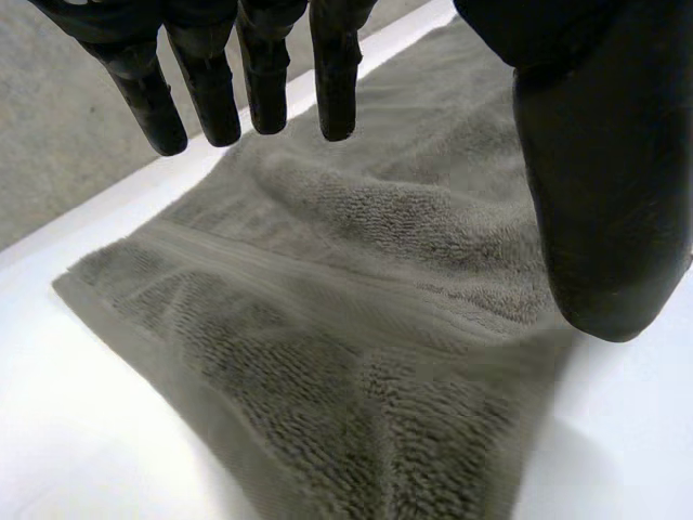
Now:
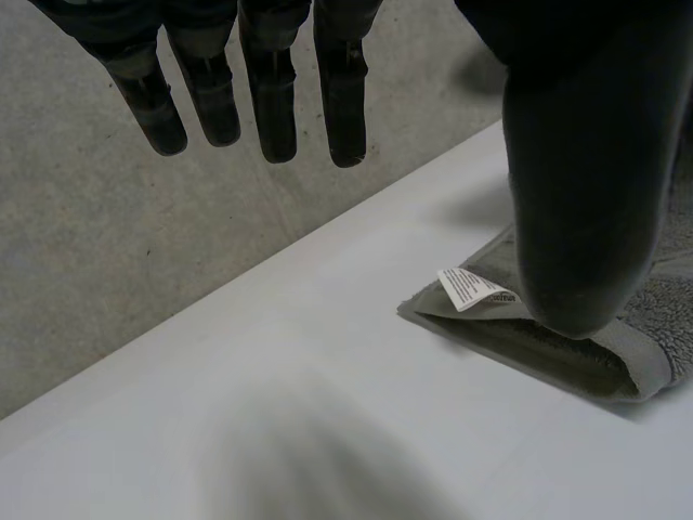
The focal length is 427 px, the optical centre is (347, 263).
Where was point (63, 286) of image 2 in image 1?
[6, 141]
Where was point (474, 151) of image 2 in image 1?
[426, 16]
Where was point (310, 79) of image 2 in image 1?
out of view
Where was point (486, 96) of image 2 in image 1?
out of view
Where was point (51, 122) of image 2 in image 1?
out of view
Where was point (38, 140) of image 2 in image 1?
out of view
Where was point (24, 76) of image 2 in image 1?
out of view
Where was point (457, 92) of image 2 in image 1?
out of view
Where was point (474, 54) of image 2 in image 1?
out of view
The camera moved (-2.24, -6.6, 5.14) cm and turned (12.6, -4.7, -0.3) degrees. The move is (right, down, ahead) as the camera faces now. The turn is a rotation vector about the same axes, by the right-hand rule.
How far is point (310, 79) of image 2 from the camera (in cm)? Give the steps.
Same point in image 1: out of view, so can't triangulate
Depth ≈ 70.5 cm
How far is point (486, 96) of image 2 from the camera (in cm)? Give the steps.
Same point in image 1: out of view, so can't triangulate
Depth ≈ 90.8 cm
